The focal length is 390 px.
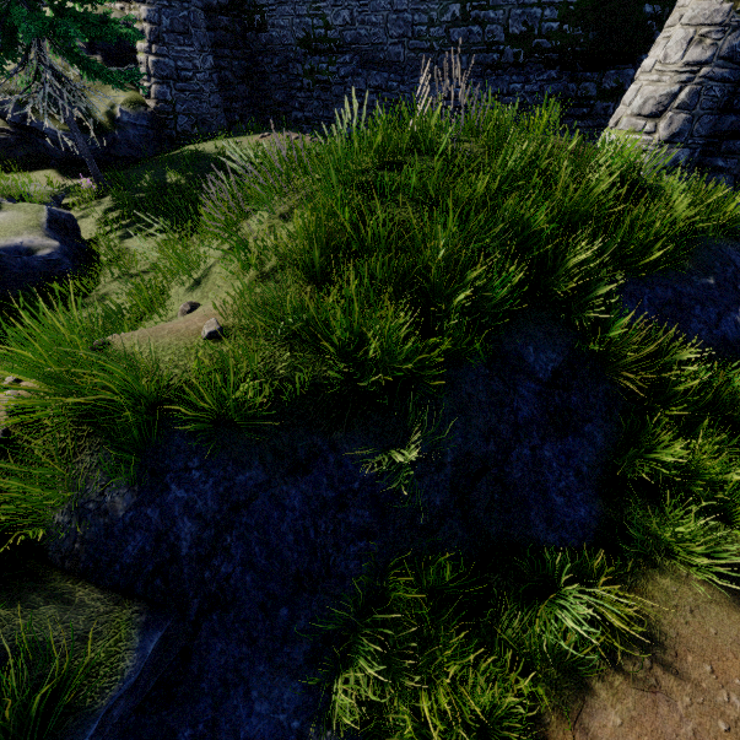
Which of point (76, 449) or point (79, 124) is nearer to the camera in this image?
point (76, 449)

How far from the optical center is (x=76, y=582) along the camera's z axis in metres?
3.47

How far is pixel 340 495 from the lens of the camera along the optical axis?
4150mm

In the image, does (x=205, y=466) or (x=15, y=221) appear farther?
(x=15, y=221)

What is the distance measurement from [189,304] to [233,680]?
14.4 ft

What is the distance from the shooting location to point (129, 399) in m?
3.69

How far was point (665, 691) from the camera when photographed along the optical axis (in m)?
3.72

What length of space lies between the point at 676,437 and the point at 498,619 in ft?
10.7

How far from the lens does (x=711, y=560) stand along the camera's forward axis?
427cm

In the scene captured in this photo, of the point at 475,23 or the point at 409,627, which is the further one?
the point at 475,23

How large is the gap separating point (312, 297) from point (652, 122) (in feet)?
37.0

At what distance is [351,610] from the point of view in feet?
13.4

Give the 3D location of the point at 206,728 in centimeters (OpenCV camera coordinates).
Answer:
(-157, 346, 379)

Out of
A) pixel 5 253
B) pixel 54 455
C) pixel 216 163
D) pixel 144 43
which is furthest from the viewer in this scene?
pixel 144 43

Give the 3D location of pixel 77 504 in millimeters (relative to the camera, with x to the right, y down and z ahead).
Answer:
(-2640, 1221, 3546)

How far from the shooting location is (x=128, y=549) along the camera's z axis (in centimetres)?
362

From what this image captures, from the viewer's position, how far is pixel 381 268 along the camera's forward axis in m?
4.61

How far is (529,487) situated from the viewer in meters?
4.66

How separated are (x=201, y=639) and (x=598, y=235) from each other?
685 cm

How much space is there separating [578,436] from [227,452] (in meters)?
4.16

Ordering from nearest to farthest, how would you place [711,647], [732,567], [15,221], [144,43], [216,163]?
[711,647]
[732,567]
[15,221]
[216,163]
[144,43]

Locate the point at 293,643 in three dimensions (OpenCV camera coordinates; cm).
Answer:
(-79, 284, 408)

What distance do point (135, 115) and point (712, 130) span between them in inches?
814
